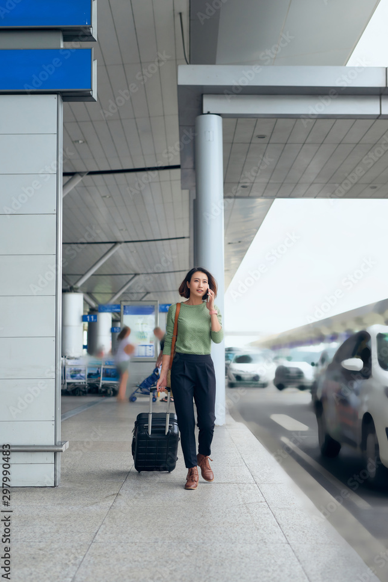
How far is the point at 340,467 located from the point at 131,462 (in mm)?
2278

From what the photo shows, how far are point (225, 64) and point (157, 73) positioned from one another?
5.11ft

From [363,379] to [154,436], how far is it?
2.12 m

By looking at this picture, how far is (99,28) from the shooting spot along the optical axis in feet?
35.5

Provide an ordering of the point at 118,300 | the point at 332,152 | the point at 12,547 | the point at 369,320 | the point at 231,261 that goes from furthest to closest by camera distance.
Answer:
the point at 118,300 → the point at 231,261 → the point at 369,320 → the point at 332,152 → the point at 12,547

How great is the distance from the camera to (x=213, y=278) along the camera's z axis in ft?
15.0

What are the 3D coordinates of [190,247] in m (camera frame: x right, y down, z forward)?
(-0.12, -1.68, 21.07)

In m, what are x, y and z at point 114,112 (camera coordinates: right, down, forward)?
(-2.04, -4.59, 14.18)

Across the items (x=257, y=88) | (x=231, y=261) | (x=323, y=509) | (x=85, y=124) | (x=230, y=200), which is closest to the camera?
(x=323, y=509)

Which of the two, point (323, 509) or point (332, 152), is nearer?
point (323, 509)

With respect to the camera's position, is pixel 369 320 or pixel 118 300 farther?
pixel 118 300

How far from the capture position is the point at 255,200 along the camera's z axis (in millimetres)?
19015

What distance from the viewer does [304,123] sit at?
983 centimetres

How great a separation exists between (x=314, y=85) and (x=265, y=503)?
6.95 meters

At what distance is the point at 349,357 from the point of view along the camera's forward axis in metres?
6.22

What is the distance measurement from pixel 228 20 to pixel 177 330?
8.43 m

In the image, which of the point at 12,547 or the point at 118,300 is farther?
the point at 118,300

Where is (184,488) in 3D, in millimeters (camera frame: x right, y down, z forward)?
(-71, 1539, 4322)

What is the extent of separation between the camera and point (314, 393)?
23.4ft

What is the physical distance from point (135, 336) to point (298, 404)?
5.58 m

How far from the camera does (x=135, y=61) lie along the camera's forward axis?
39.5ft

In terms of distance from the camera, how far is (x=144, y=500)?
156 inches

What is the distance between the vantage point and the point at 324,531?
3.32 meters
